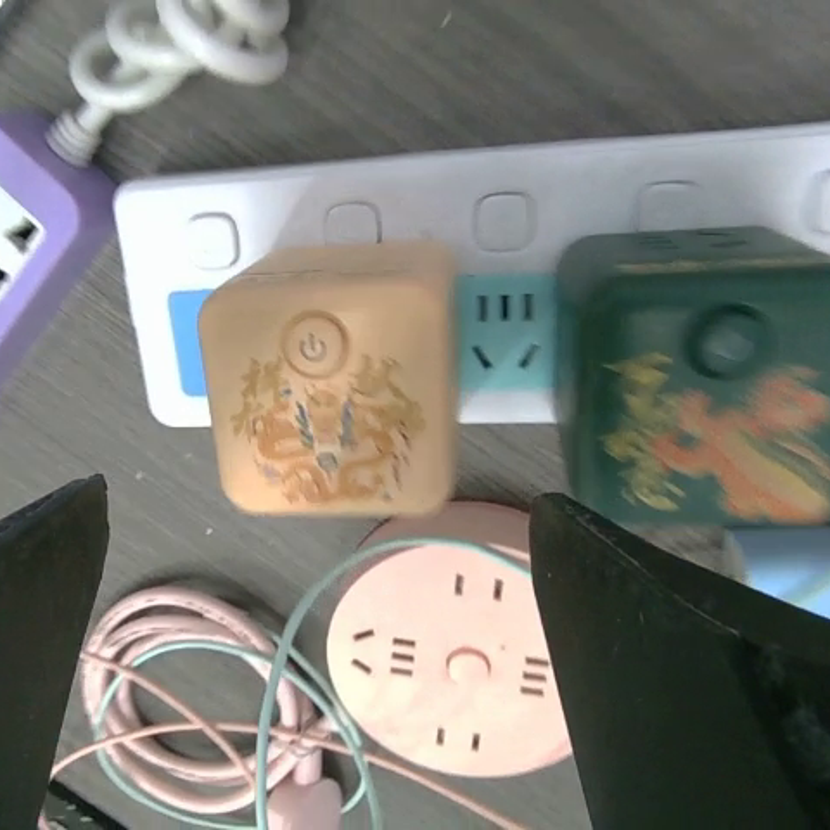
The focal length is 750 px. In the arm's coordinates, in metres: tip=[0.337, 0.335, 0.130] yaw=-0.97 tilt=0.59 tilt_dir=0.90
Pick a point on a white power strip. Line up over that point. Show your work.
White power strip: pixel (823, 182)
Going straight down, the gripper lands at: (338, 457)
Error right in the picture ≈ 0.112 m
Error up in the picture ≈ 0.061 m
Picture right, in the arm's axes = (cos(yaw), sin(yaw)) = (cos(-0.97), sin(-0.97)) = (0.565, -0.825)
Picture up, in the arm's axes = (-sin(yaw), cos(yaw)) = (0.825, 0.565)
Move = error right * picture right + error up * picture up = 0.112 * (0.565, -0.825) + 0.061 * (0.825, 0.565) = (0.114, -0.058) m
Target = tip + move = (0.337, 0.335) + (0.114, -0.058) = (0.451, 0.277) m
Length of the move = sqrt(0.114^2 + (-0.058)^2) = 0.128 m
Lined up before the move (within 0.02 m)? 0.128 >= 0.02, so no
